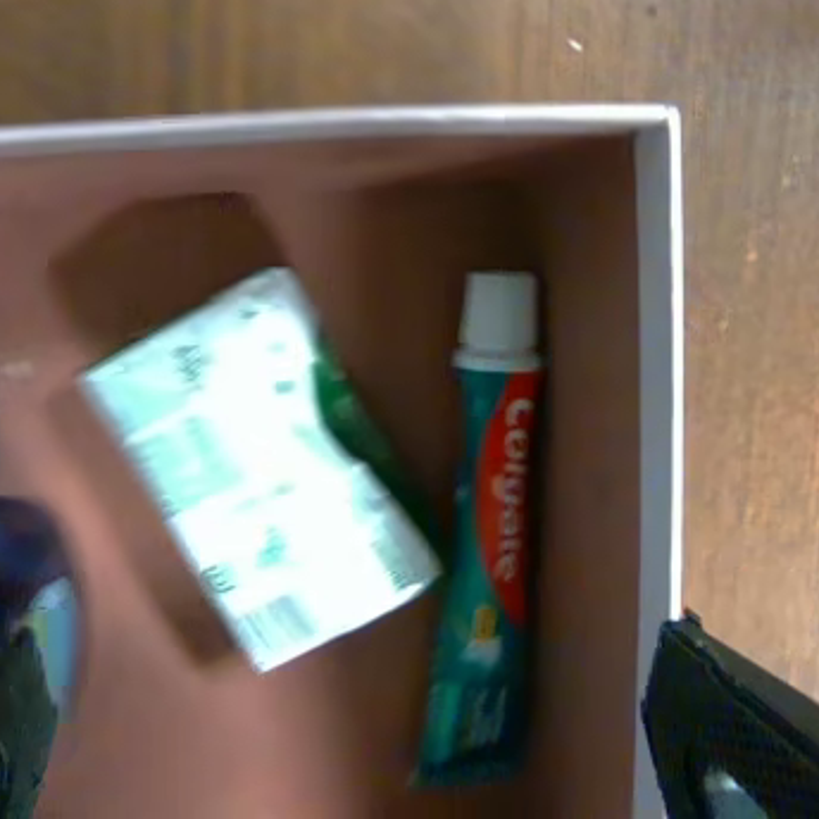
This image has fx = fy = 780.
Which way does the Colgate toothpaste tube slide in the picture if it's pulled away from the green-and-white packet seen at column 265, row 467, left or right?
right
Rotating the image by a full turn, which half holds the green-and-white packet seen at column 265, row 467, right or left?
left
If the image were mistakenly rotated 180 degrees, which side of centre would the container seen at column 655, row 370 land on, left or right?
left
